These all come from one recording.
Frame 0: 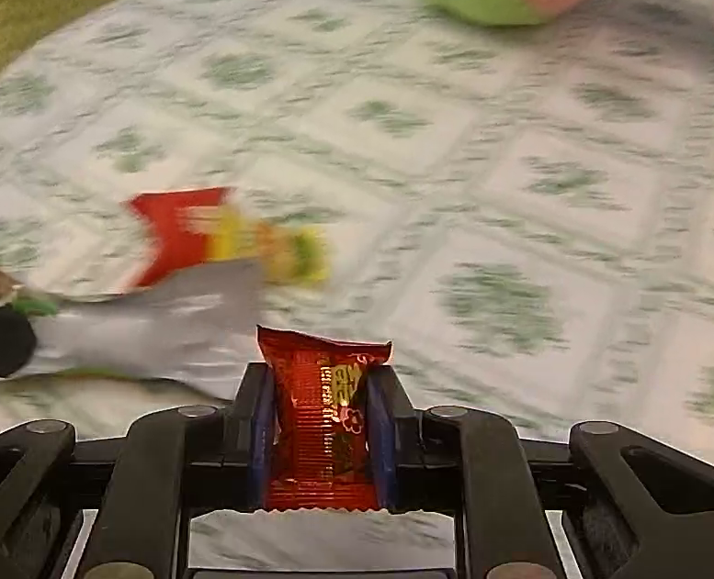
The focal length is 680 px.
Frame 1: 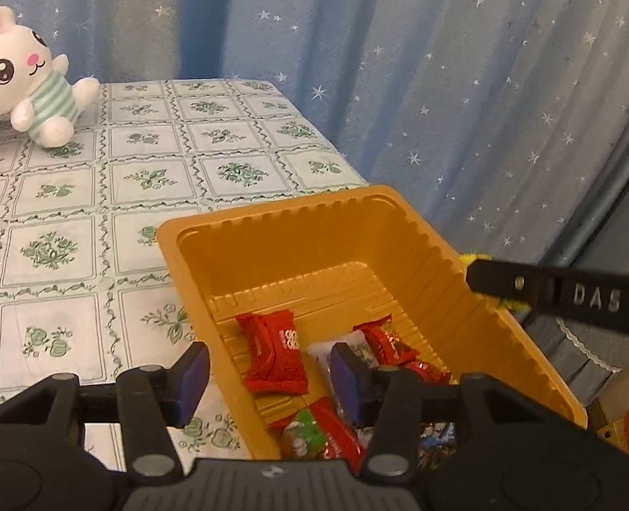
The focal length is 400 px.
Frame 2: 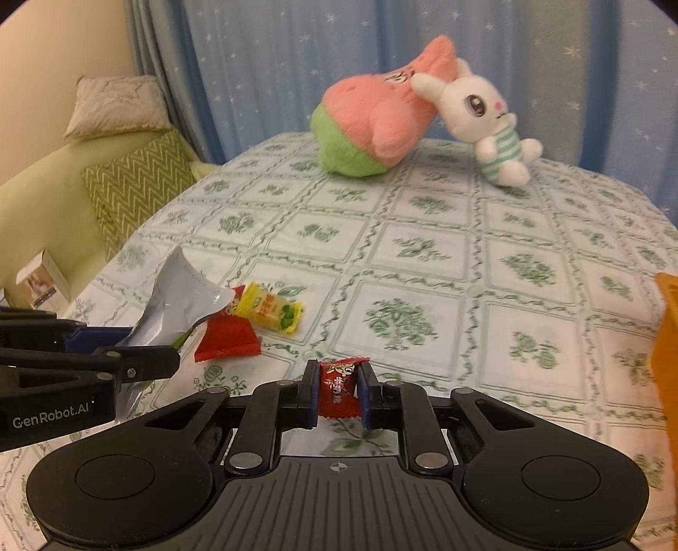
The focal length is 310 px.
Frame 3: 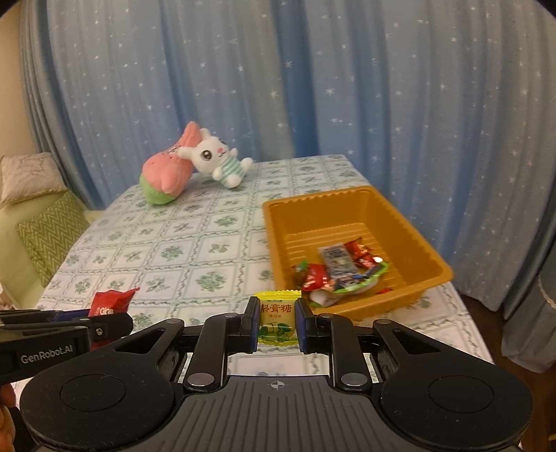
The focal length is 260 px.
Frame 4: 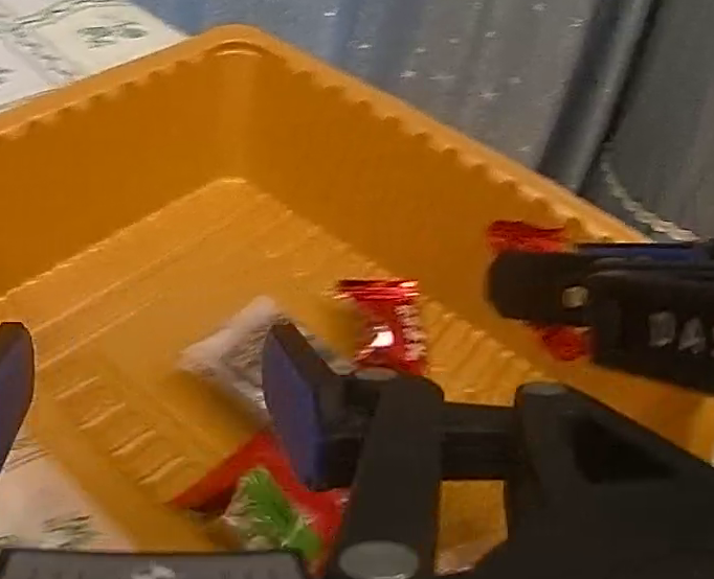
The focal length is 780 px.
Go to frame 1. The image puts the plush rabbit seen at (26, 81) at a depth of 31 centimetres.
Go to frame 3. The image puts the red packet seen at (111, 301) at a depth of 16 centimetres.
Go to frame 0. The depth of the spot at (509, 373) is 23 centimetres.
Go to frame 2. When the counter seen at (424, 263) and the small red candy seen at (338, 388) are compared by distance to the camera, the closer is the small red candy.
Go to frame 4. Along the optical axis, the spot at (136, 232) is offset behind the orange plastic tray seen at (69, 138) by 4 centimetres.
